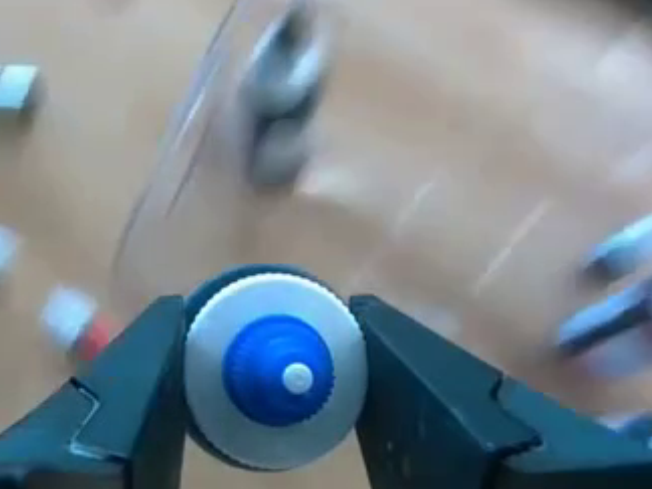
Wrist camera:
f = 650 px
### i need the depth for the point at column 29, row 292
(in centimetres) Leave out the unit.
32

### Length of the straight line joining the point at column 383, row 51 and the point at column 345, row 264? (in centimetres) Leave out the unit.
14

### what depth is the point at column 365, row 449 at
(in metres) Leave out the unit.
0.10

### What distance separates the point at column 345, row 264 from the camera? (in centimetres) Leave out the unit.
35

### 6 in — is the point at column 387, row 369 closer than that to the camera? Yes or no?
yes

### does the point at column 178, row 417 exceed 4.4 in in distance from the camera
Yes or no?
no

